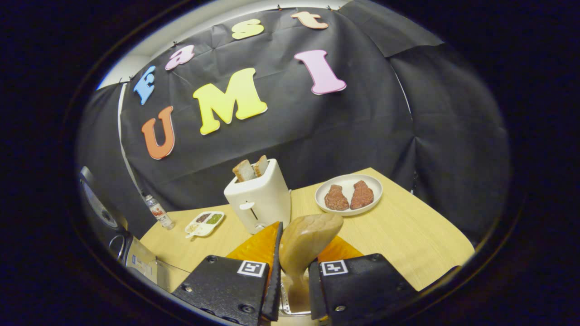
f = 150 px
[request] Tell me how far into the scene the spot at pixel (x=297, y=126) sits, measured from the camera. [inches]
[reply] The camera is 24.2 in from the spot at pixel (x=297, y=126).
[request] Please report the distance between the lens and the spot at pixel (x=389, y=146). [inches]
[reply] Estimated at 24.1 in.
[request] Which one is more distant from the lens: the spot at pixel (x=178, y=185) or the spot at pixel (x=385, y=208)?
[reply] The spot at pixel (x=178, y=185) is the more distant one.
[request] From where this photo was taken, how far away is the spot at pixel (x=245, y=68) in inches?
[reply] That's 21.9 in.
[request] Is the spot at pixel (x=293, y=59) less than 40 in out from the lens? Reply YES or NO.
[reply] YES
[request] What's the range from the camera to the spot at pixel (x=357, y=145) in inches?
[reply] 24.6 in from the camera.
